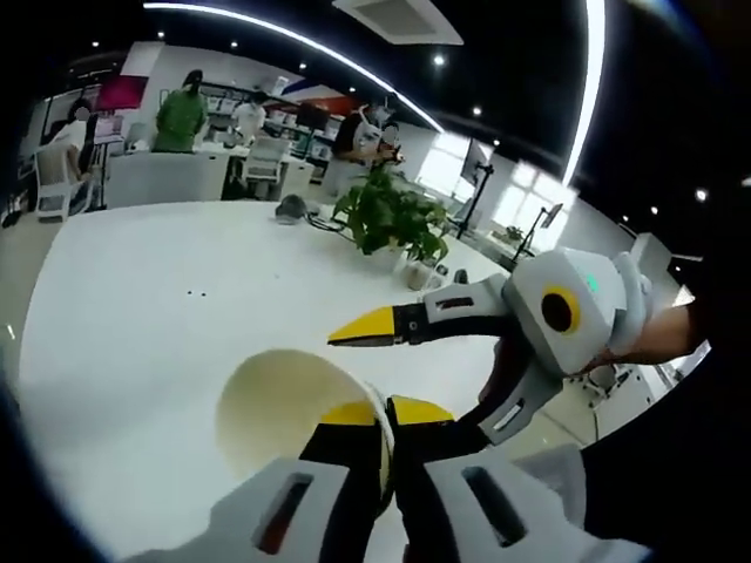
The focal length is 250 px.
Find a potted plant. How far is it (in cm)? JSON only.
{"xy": [392, 219], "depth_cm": 72.4}
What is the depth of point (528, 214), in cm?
463.0
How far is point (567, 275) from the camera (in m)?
0.101
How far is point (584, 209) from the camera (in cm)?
395.0
